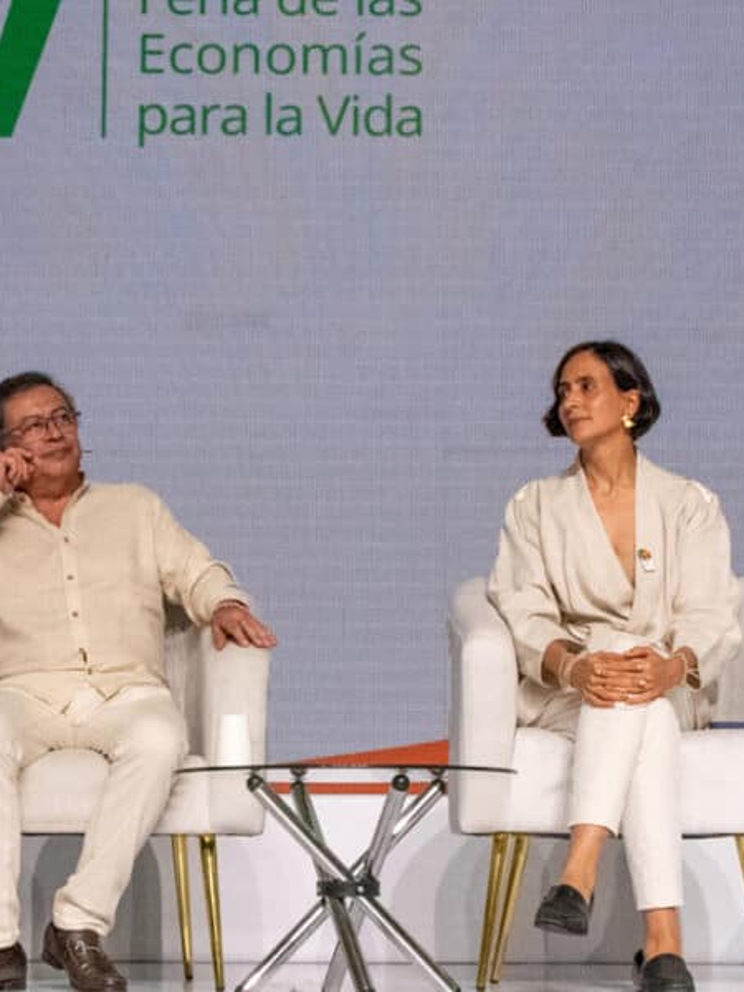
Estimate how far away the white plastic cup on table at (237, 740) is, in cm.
409.4
